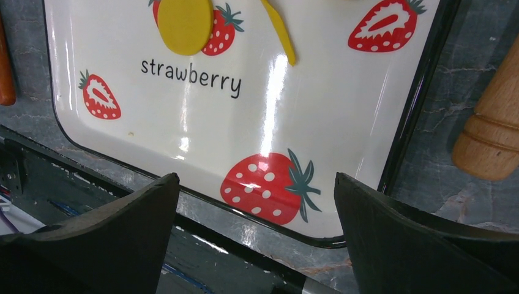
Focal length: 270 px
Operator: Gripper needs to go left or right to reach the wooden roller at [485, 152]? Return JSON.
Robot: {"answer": "right"}
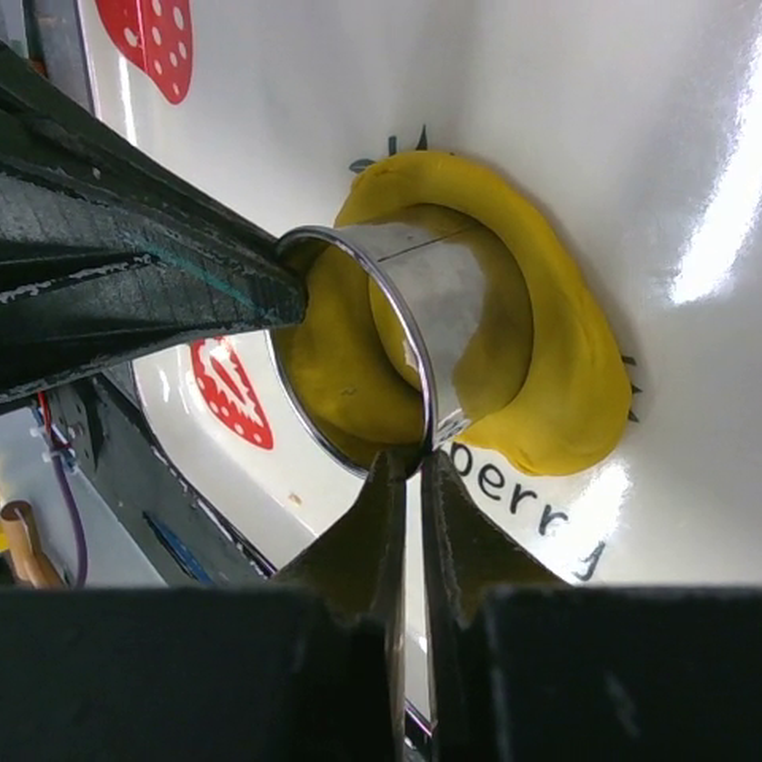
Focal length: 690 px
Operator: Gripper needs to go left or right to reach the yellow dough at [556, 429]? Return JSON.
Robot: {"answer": "right"}
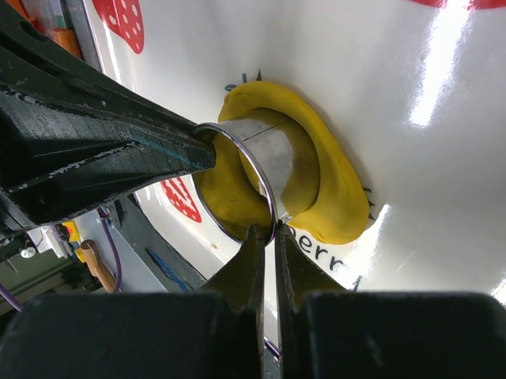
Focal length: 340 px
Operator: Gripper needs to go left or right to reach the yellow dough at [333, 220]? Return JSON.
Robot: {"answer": "right"}
